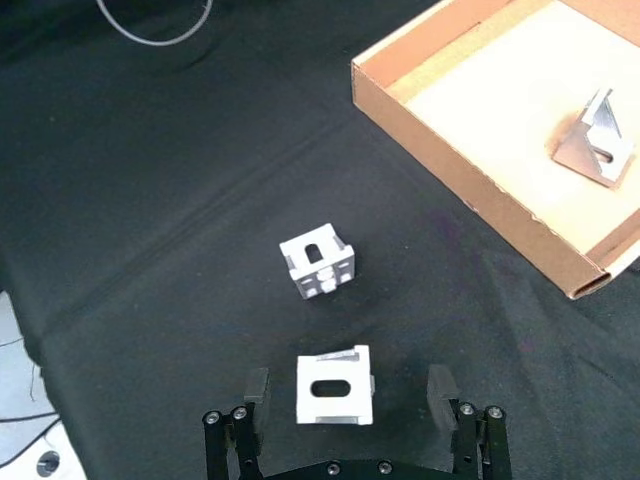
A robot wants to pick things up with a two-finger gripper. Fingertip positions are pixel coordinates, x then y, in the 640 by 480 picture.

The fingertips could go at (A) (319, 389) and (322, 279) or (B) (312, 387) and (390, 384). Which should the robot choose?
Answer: B

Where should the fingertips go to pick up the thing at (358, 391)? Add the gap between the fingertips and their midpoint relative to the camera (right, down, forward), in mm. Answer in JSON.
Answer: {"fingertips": [[293, 398], [396, 378]], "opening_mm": 55, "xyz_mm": [14, 78, 208]}

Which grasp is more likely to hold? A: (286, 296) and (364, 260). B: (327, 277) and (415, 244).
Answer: A

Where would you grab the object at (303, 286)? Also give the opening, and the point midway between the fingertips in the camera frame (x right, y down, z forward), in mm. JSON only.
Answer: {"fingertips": [[310, 249], [343, 314]], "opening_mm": 44, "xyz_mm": [4, 24, 233]}

